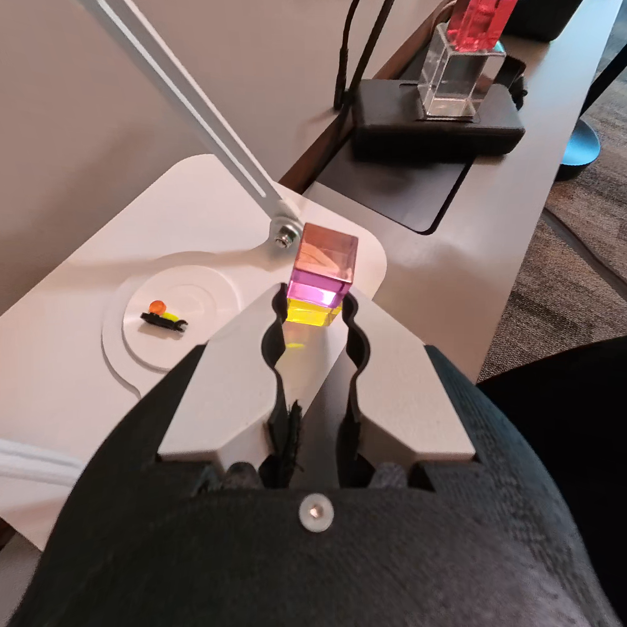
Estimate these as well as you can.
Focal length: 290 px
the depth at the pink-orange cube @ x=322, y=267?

It's about 113 millimeters away.

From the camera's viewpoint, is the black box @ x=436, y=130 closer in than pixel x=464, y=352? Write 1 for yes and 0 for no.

0

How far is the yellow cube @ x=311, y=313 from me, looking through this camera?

The yellow cube @ x=311, y=313 sits about 139 millimeters away.

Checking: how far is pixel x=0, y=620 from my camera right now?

Around 117 millimeters.

